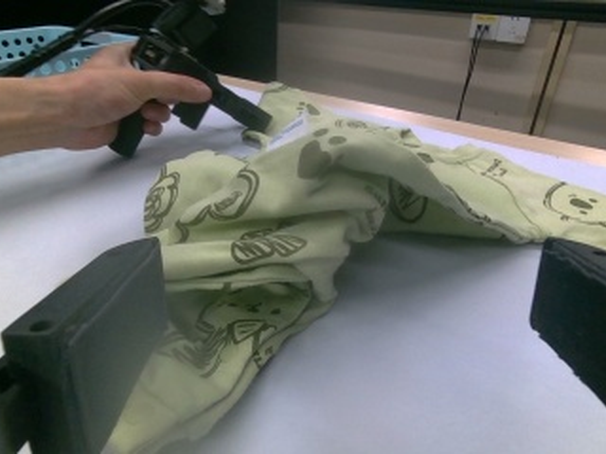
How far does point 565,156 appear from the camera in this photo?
1.416 feet

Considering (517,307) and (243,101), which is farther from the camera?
(243,101)

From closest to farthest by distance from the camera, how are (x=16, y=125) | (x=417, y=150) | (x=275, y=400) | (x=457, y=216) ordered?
(x=275, y=400)
(x=457, y=216)
(x=16, y=125)
(x=417, y=150)

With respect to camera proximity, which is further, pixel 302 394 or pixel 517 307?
pixel 517 307

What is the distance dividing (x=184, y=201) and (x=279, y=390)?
0.439ft

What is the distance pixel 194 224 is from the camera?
0.209 metres

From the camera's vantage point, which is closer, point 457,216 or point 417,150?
point 457,216

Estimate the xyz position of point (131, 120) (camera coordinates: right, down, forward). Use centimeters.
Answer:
(-15.0, -9.4, 36.2)

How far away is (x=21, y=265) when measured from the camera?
0.261m

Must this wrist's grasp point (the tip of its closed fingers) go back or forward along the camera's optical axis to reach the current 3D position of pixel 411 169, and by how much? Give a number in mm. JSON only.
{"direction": "forward", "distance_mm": 75}

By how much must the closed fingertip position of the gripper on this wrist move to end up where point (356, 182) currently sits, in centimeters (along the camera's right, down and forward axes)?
(1.4, -2.7, 8.0)

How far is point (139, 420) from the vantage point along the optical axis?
156mm

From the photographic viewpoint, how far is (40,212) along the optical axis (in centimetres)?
31.3

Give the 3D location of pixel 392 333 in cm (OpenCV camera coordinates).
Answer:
(4.6, 5.4, 20.9)

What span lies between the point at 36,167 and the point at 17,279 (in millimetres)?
170

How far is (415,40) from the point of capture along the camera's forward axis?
1.412m

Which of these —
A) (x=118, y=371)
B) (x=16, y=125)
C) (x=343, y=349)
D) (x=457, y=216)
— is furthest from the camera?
(x=16, y=125)

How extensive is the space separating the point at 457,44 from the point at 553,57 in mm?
292

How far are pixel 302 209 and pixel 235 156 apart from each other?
0.730 feet

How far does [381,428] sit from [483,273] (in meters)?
0.122

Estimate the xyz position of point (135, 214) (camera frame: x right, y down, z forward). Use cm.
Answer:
(-12.4, -0.9, 30.8)

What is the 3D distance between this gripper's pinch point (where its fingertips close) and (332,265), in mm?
84

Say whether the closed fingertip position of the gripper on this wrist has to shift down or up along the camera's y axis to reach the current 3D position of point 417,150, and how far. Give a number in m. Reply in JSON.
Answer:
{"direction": "up", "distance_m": 0.077}

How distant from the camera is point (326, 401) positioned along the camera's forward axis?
17.8 cm

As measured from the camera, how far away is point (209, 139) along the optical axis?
0.426 m

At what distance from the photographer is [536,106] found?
1.318m

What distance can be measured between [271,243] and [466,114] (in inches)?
56.37
